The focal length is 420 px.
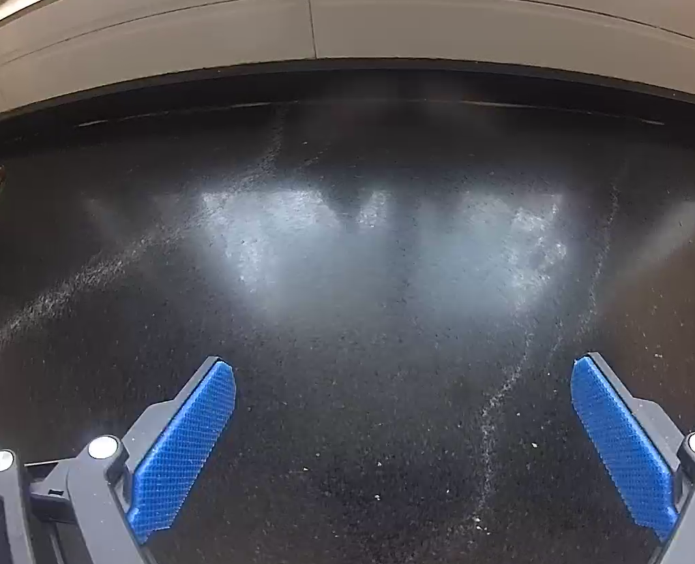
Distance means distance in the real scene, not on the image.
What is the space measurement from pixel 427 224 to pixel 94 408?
0.299 metres

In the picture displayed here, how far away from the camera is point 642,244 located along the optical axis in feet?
0.963

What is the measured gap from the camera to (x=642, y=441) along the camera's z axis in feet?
0.219

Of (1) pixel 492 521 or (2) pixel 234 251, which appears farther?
(2) pixel 234 251

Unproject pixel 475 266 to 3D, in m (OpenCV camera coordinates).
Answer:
(0.094, -0.011, 0.299)

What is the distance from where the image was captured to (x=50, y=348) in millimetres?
293

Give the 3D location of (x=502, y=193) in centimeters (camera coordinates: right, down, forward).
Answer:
(12.8, -7.3, 32.6)

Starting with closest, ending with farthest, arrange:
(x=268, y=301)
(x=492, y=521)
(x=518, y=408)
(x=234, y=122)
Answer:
(x=492, y=521), (x=518, y=408), (x=268, y=301), (x=234, y=122)

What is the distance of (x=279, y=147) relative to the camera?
36.5cm

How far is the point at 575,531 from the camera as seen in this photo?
209 mm

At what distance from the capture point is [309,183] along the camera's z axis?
1.127ft

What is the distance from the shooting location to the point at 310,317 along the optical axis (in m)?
0.292

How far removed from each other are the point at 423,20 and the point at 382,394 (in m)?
0.309

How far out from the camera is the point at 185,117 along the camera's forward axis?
1.304 feet

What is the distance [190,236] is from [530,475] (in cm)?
30.9

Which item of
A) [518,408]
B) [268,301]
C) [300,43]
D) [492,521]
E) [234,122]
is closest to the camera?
[492,521]

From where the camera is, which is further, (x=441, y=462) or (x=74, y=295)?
(x=74, y=295)

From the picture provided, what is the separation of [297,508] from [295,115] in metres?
0.336

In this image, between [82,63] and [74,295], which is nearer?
[74,295]

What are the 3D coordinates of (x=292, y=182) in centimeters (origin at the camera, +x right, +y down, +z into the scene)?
(-4.7, -8.3, 34.6)

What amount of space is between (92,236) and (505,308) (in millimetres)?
360

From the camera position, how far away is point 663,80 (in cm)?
32.0

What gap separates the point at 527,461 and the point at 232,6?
0.430 meters
